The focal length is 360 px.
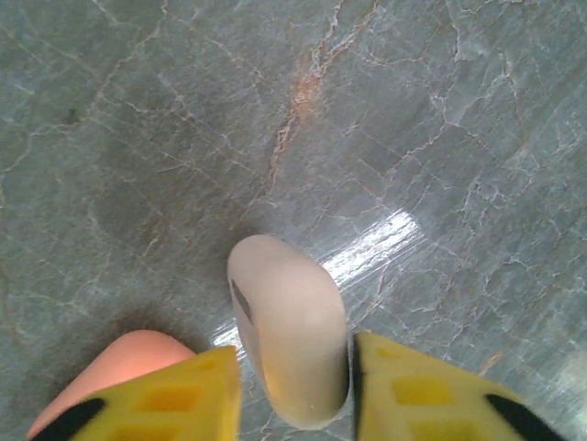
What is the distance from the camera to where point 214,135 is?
11.8cm

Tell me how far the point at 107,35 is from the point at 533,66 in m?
0.157

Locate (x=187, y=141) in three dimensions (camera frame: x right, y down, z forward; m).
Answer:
(-0.033, -0.026, 0.116)

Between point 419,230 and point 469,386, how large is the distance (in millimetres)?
95

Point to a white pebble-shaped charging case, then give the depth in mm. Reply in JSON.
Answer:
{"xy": [288, 331], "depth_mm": 79}

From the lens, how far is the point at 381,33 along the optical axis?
124mm

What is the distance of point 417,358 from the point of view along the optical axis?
73mm

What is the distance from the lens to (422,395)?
0.067 m

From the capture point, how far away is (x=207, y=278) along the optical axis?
131 mm

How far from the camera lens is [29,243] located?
111 millimetres

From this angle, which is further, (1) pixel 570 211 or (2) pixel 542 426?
(1) pixel 570 211

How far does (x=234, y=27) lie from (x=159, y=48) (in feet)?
0.078

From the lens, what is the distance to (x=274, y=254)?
10.0cm

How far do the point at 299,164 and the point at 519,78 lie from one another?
0.099 metres

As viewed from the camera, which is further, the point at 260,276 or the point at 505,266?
the point at 505,266

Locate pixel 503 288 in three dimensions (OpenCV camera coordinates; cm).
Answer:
(10.6, 3.3, 17.6)

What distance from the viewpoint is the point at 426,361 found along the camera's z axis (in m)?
0.072

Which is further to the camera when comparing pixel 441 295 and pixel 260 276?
pixel 441 295
